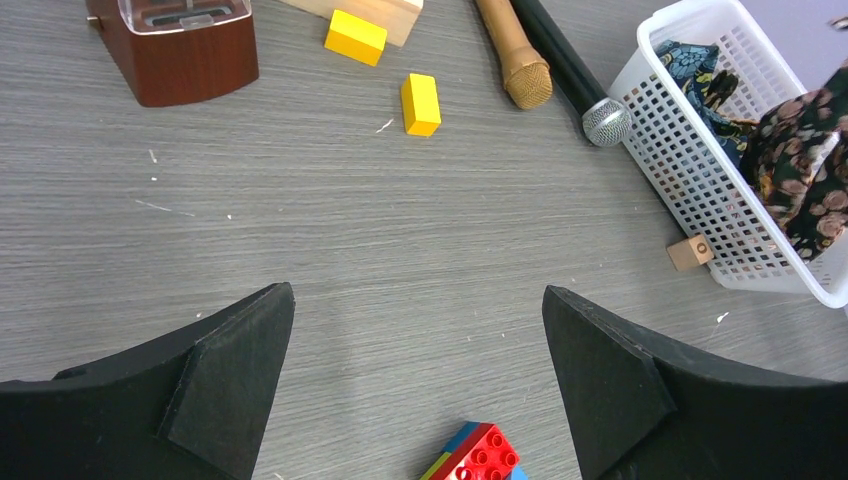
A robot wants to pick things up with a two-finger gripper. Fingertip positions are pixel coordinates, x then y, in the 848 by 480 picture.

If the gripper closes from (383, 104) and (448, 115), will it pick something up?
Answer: Yes

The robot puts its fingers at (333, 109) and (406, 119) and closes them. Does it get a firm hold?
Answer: No

